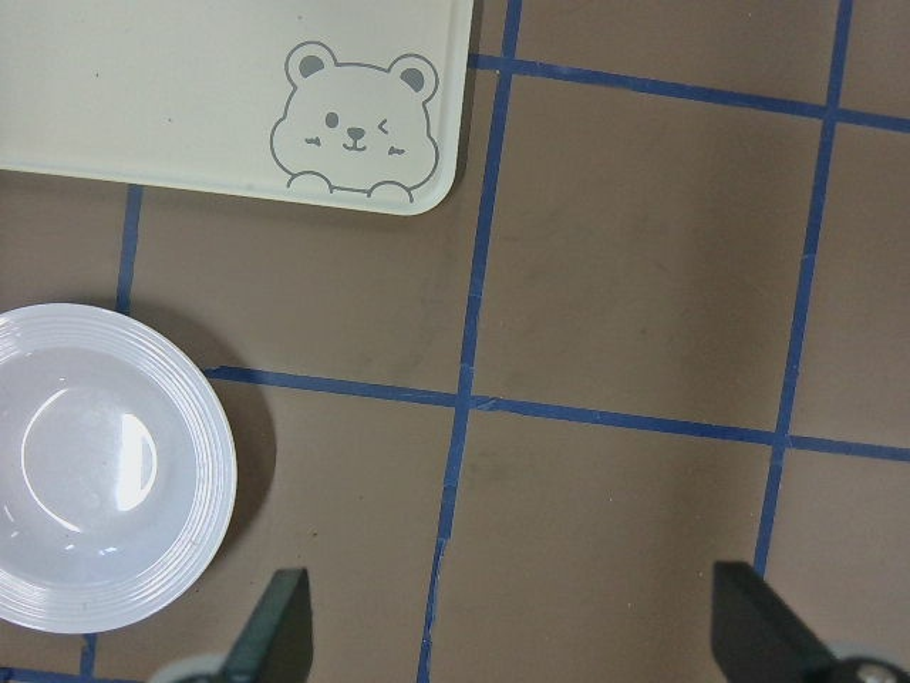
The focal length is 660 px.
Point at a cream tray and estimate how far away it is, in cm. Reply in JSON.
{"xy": [215, 86], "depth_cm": 45.5}
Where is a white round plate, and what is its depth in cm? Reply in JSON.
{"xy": [100, 471], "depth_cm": 46.6}
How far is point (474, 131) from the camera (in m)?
0.466
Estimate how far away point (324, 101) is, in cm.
45.8
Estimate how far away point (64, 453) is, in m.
0.464
